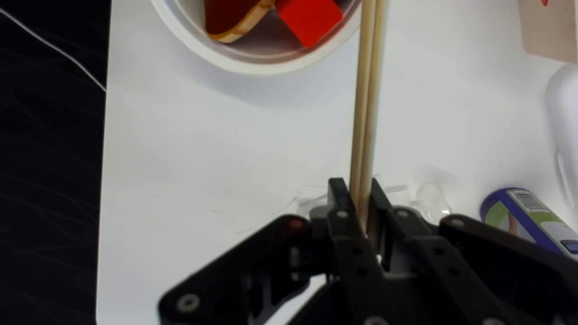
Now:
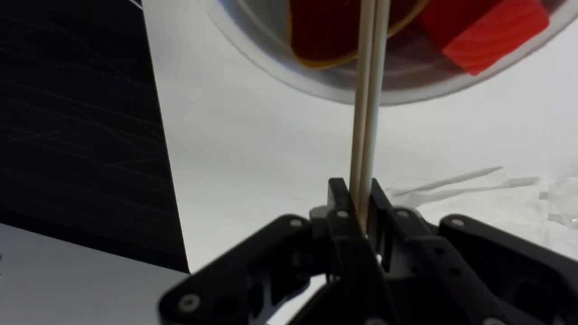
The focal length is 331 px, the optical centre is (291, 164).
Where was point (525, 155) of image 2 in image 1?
[393, 163]
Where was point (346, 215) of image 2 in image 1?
on the gripper
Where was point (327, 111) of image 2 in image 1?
[245, 119]
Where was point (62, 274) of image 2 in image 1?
out of view
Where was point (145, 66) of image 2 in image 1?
[97, 144]
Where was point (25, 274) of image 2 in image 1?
out of view
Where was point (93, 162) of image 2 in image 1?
[9, 245]
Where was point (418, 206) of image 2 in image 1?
hidden
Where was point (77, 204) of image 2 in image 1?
out of view
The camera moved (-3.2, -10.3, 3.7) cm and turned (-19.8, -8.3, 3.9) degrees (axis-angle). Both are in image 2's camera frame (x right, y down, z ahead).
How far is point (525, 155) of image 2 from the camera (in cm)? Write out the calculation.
Same point in image 1: (393, 163)
Lens distortion: small
With the camera's turn undone = (393, 163) rotated by (19.8, 8.3, -3.9) degrees = (454, 30)
Disparity in y = 30 - 155 = -125 px
Pixels from centre = 30 - 164 = -134 px
Depth = (focal length * move down - pixels from centre * move ahead) / disparity = (331 * (-10.3) - (-134) * 3.7) / (-125) = (-3409.3 - (-495.8)) / (-125) = -2913.5 / (-125) = 23.3 cm
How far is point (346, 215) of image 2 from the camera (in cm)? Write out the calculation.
Same point in image 1: it moves with the camera, so can't triangulate
Estimated depth ~ 12.7 cm
